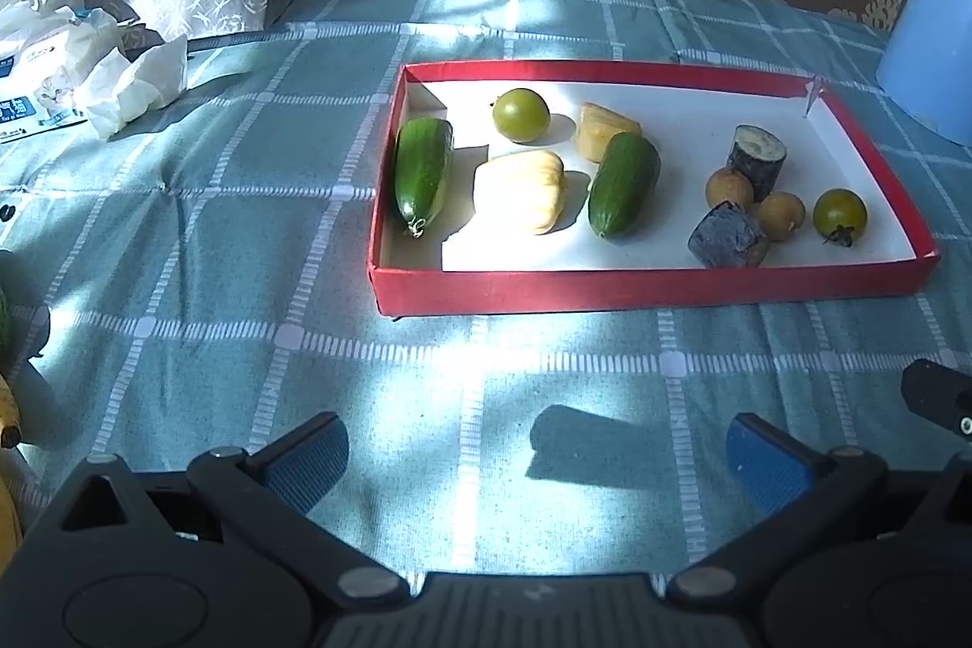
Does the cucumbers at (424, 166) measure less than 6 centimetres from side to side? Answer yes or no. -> Yes
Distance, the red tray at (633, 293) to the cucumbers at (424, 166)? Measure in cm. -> Approx. 12.5 centimetres
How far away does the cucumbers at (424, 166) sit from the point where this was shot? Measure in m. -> Approx. 0.292 metres
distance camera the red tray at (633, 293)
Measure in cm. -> Approx. 26.9 centimetres
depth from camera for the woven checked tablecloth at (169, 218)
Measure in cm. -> Approx. 29.7 centimetres
